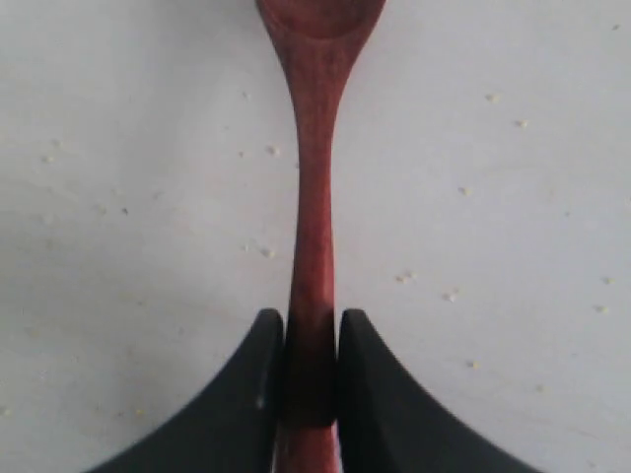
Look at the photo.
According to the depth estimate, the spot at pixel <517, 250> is sixteen centimetres from the camera.
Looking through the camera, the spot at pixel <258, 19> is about sixteen centimetres away.
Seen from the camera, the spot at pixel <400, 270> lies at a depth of fifteen centimetres.
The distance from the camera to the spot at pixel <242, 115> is fifteen centimetres.
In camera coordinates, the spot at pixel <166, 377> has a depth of fourteen centimetres.
